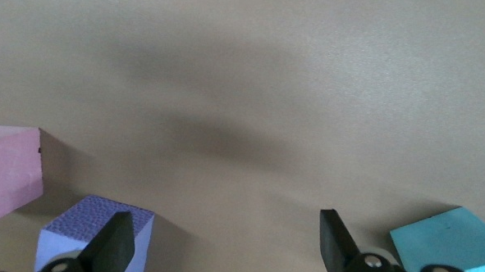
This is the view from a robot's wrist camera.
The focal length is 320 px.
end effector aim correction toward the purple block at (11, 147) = 17 cm left, 1 cm up
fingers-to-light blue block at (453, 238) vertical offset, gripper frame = 4 cm down
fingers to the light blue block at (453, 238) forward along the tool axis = 5 cm
